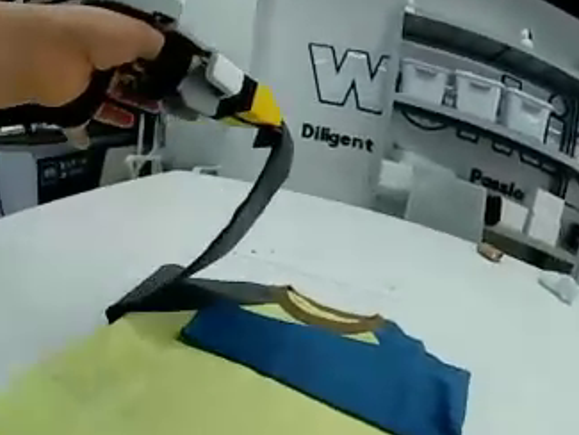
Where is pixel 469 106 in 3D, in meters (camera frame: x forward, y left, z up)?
(1.936, -1.052, 0.675)

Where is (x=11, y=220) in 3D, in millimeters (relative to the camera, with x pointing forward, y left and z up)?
(573, 516, 19)

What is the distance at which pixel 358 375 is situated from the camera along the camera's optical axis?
32.8 cm

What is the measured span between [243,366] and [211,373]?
3.1 centimetres

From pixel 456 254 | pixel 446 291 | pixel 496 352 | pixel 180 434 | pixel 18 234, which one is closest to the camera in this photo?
pixel 180 434

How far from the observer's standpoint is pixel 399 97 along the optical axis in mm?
1977

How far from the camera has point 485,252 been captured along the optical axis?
37.17 inches

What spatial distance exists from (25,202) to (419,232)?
2.09m

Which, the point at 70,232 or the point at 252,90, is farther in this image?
the point at 70,232

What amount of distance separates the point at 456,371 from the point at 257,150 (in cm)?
258.6

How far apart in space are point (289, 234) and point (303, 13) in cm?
245.3

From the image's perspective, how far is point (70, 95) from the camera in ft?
0.60

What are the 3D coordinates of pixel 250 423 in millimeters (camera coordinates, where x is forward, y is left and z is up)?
(248, 24, -151)

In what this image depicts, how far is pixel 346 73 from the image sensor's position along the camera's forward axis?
103.41 inches

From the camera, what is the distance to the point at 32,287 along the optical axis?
1.190 feet

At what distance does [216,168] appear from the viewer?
2400mm

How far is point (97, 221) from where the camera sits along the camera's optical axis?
2.049 ft

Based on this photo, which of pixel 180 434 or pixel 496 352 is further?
pixel 496 352

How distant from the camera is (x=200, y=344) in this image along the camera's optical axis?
1.060 ft

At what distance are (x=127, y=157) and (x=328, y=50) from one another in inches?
64.33

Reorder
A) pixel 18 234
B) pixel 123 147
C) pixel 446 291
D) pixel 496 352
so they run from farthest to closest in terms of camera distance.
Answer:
1. pixel 123 147
2. pixel 446 291
3. pixel 18 234
4. pixel 496 352

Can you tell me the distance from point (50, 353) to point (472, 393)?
0.43 m

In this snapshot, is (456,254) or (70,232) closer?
(70,232)
